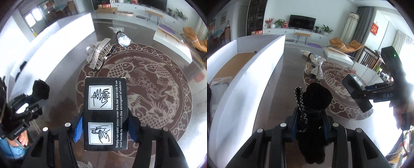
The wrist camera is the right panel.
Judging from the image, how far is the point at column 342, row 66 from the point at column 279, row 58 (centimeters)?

34.9 cm

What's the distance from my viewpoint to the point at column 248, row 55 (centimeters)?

30.3 cm

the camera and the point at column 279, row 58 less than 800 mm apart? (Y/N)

Y

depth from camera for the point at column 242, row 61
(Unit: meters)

0.267 m

